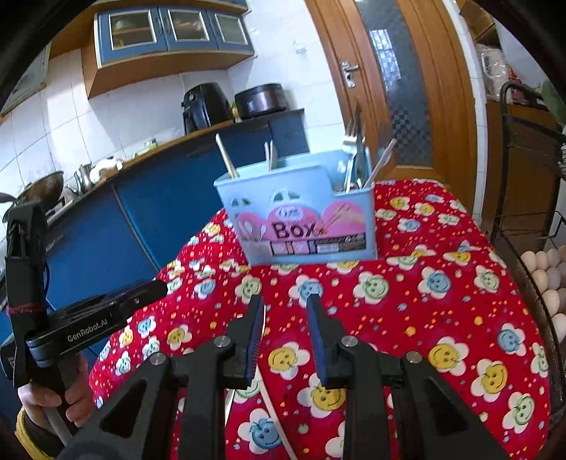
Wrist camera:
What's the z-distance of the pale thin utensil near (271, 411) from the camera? ~0.141 m
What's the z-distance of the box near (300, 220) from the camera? ~0.246 m
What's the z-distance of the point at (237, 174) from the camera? ~0.302 m
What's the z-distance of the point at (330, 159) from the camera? ~0.258 m
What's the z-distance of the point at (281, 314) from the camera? ~0.229 m
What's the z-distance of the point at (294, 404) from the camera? ~0.144 m
